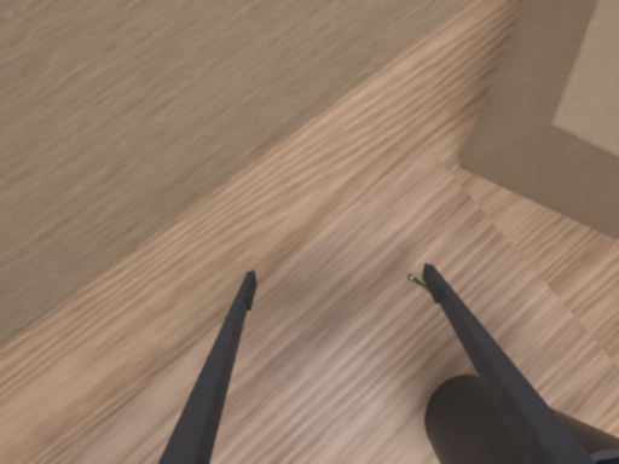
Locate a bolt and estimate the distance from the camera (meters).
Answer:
(416, 280), 0.192 meters

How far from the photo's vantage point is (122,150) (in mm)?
1001

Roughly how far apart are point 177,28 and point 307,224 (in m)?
1.199

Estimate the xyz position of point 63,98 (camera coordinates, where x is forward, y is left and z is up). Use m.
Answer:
(0.994, 0.837, 0.454)

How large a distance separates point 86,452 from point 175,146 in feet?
3.280

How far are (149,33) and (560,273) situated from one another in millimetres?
1322

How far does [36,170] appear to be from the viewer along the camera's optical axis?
97.7 cm

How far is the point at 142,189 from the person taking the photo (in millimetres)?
1001

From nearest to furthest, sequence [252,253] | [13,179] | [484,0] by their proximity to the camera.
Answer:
[252,253] → [484,0] → [13,179]

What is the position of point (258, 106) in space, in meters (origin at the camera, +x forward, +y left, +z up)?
(1.044, 0.183, 0.447)

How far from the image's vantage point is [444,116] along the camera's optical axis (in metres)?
0.204

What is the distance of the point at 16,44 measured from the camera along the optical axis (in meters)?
0.990

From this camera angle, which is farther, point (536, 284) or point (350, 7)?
point (350, 7)

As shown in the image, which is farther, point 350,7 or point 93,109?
point 350,7

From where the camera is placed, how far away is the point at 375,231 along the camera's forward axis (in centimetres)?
19.5

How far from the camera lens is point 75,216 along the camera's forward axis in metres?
0.980

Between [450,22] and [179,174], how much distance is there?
3.202 feet

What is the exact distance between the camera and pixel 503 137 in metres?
0.164
